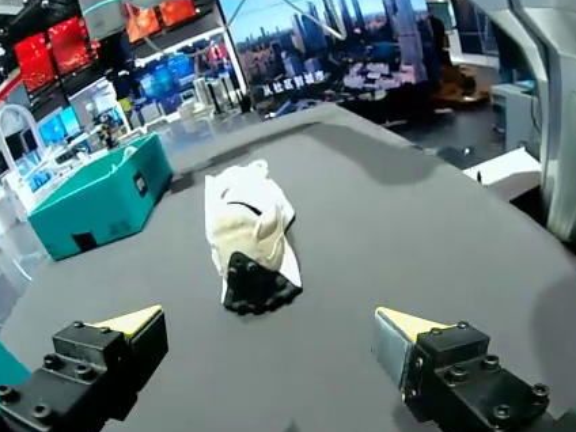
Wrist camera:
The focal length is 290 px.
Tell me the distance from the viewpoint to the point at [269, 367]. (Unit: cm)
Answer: 23.7
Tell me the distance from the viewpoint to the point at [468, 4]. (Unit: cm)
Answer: 306.0
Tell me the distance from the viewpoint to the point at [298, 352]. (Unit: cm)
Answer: 24.5
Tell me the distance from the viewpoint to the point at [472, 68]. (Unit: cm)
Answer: 372.1
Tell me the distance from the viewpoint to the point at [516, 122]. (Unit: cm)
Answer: 85.0
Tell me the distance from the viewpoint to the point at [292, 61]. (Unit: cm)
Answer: 250.1
